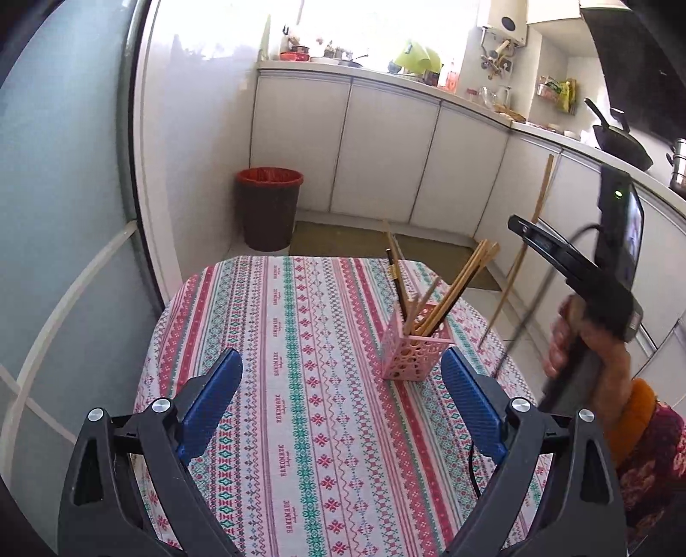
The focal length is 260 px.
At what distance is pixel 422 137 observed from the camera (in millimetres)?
1024

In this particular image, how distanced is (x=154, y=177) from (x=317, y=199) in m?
0.980

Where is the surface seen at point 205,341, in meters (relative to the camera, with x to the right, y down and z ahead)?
(-0.213, 0.094, 0.363)

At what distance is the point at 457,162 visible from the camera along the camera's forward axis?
108.9 cm

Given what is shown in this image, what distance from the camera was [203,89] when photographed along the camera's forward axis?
1.501 feet

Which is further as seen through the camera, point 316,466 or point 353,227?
point 353,227

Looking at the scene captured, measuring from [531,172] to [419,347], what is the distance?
105.9 centimetres

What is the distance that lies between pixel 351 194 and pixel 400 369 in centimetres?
99.4

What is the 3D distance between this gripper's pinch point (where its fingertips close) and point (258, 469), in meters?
0.227

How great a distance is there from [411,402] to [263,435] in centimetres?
20.7

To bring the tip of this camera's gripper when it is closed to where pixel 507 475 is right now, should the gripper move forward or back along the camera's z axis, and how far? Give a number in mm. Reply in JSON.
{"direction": "back", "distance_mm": 89}

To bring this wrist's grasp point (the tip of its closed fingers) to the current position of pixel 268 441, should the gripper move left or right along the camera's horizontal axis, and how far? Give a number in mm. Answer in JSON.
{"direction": "left", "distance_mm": 89}

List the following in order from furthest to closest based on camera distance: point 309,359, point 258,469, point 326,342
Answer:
1. point 326,342
2. point 309,359
3. point 258,469

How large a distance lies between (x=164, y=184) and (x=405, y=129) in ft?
3.357

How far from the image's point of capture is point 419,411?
1.076 feet

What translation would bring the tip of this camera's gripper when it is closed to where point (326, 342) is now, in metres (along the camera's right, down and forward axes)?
(-0.026, 0.062, 0.276)

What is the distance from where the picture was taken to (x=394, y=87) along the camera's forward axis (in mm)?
884

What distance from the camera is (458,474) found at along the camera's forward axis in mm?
250

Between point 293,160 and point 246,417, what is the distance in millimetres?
1067

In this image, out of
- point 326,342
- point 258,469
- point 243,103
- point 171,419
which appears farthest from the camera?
point 243,103

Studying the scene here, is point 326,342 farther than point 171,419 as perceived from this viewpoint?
Yes

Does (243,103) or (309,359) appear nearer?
(309,359)

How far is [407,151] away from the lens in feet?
3.499

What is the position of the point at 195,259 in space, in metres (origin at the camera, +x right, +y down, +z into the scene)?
(-0.423, -0.059, 0.676)

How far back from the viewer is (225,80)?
56.1cm

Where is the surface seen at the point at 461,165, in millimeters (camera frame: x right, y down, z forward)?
(570, -556, 1098)

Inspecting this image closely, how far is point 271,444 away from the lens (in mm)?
262
